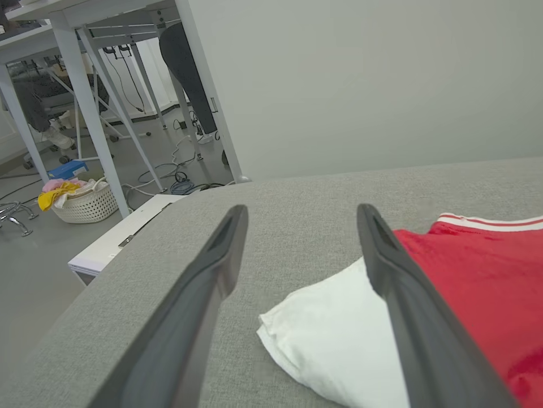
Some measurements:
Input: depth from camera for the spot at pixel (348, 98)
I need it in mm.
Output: The depth is 567 millimetres.
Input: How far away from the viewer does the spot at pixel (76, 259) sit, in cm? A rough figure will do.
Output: About 74 centimetres.
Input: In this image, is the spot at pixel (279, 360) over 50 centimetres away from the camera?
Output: no
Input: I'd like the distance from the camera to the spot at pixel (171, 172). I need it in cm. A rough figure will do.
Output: Somewhere near 156 centimetres.
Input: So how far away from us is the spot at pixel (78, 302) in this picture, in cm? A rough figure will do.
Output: Maybe 33 centimetres.
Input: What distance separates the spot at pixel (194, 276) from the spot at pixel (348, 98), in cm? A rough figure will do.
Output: Straight line: 58 centimetres.
